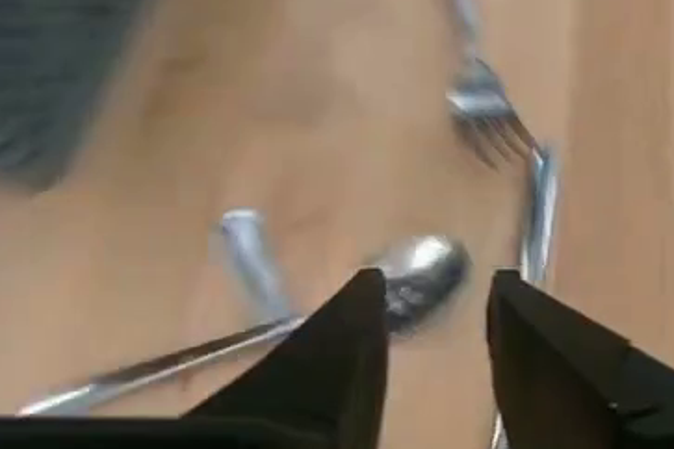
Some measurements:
Should someone who says the handle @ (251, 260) appears left of the gripper in the wrist camera view be corrected?
A) no B) yes
Answer: A
On a round trip from its current spot to the handle and back, does the gripper's return leg head left in the camera view?
A) no B) yes
Answer: A
